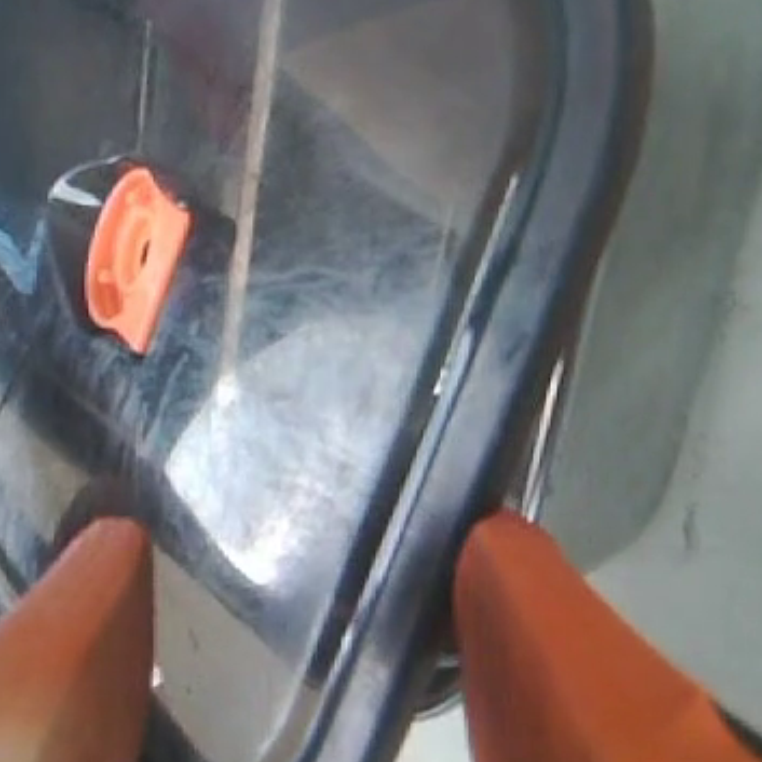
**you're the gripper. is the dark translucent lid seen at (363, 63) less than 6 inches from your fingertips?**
Yes

